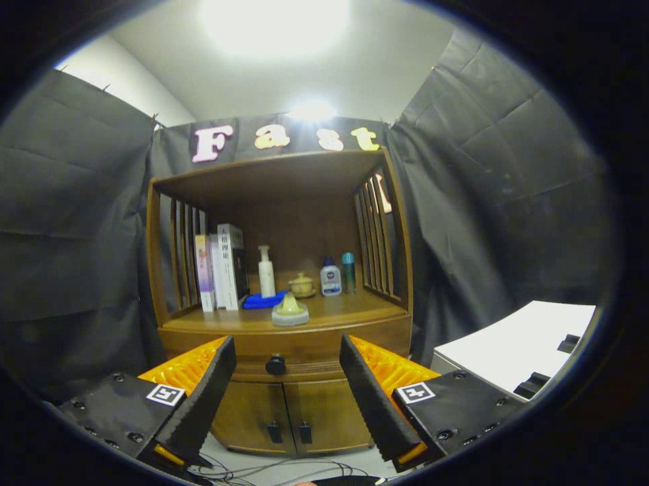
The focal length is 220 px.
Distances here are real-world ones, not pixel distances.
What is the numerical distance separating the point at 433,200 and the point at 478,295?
665 millimetres

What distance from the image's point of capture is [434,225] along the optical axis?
3.769 ft

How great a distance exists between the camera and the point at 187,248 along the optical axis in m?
0.56

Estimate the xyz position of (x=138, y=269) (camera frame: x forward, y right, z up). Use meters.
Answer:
(0.780, -0.879, -0.139)

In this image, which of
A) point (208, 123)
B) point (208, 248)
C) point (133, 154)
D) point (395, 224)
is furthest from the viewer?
point (208, 123)

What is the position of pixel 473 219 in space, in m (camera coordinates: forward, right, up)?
(0.929, 0.762, 0.141)

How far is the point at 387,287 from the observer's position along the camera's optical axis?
54.6 centimetres

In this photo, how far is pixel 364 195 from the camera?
0.65m

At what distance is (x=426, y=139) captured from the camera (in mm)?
1203

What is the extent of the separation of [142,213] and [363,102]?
9.415ft

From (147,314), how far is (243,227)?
2.363 ft

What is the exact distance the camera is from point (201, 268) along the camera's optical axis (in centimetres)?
51.8

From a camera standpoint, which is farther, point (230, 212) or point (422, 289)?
point (422, 289)

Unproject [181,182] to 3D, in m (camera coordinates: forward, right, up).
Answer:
(0.424, -0.328, 0.170)

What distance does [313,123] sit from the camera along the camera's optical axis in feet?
4.84

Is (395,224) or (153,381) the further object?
(395,224)

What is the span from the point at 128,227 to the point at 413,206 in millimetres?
1621

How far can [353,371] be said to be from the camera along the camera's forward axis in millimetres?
109

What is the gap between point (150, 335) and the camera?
29.20 inches

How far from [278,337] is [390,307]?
25.0 centimetres

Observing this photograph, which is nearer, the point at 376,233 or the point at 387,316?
the point at 387,316

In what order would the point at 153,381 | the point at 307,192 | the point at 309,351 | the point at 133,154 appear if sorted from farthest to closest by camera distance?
the point at 133,154, the point at 307,192, the point at 309,351, the point at 153,381

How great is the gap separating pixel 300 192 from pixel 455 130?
3.329 ft
